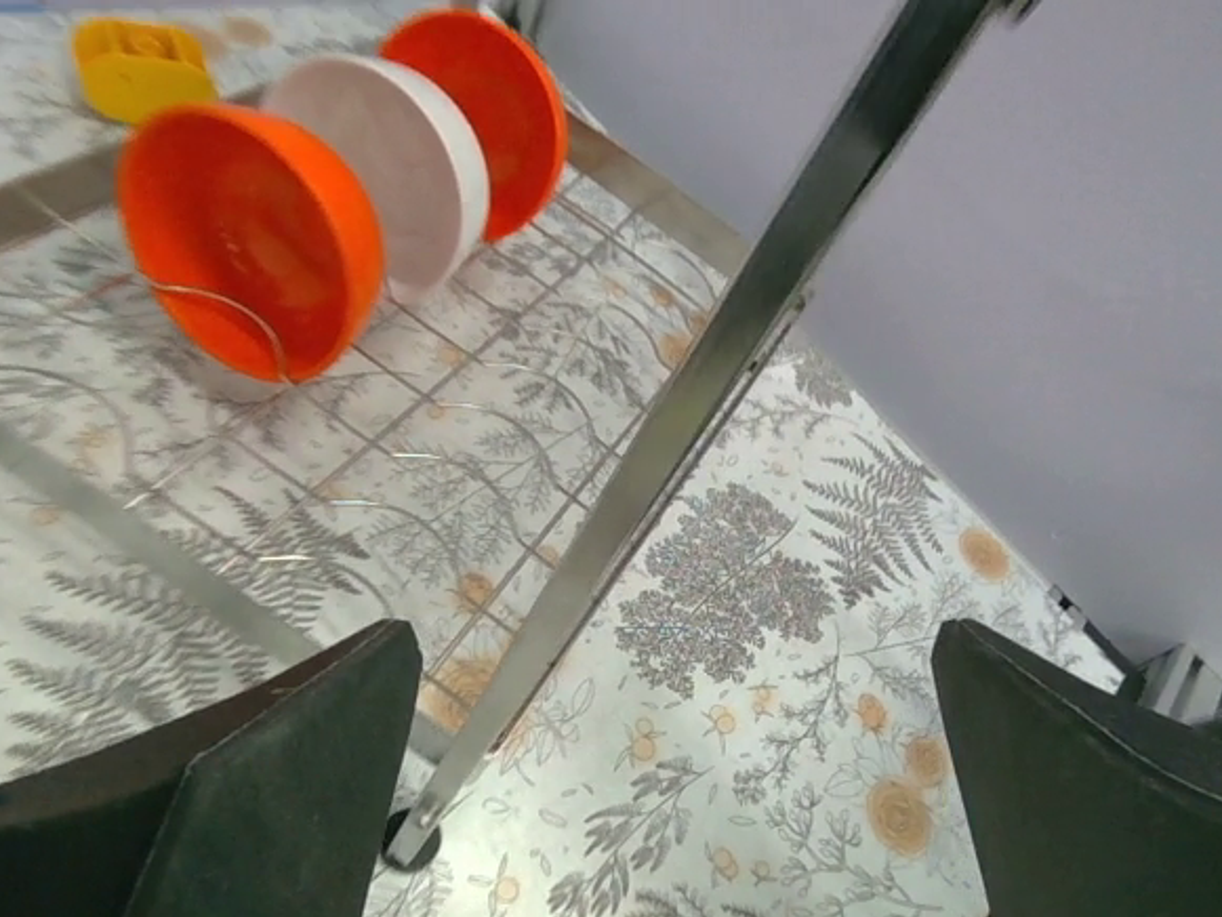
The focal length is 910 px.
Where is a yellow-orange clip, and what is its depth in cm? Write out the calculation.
Pixel: (141, 64)
Endpoints: (80, 81), (198, 45)
Size in the image = √((198 − 80)² + (81 − 45)²) = 123 px
Real size ≈ 6.1 cm
Distance = focal length × real size / size in the image = 910 × 6.1 / 123 = 45.1 cm
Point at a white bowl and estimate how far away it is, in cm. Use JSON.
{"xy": [358, 99], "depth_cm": 38.3}
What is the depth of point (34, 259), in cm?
41.7
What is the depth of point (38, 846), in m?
0.062
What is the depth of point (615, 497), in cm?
18.3
